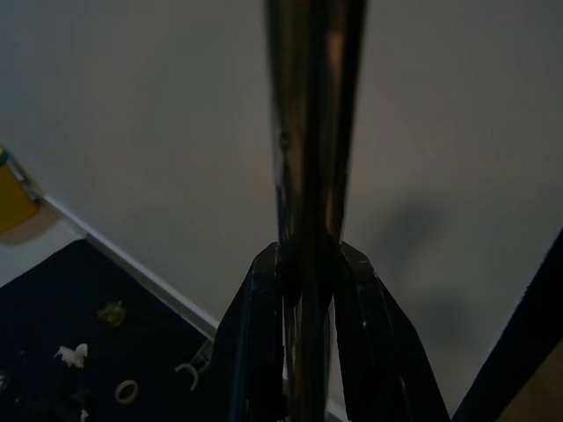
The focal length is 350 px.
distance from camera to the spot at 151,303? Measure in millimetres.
~905 millimetres.
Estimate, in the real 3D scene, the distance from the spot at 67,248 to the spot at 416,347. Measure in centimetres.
~120.1 centimetres.
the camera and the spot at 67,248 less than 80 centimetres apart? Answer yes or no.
No.
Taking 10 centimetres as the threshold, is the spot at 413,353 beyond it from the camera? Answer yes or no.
No.
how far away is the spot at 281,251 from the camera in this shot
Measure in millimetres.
~94 millimetres.
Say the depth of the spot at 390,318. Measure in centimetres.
~7.2 centimetres.
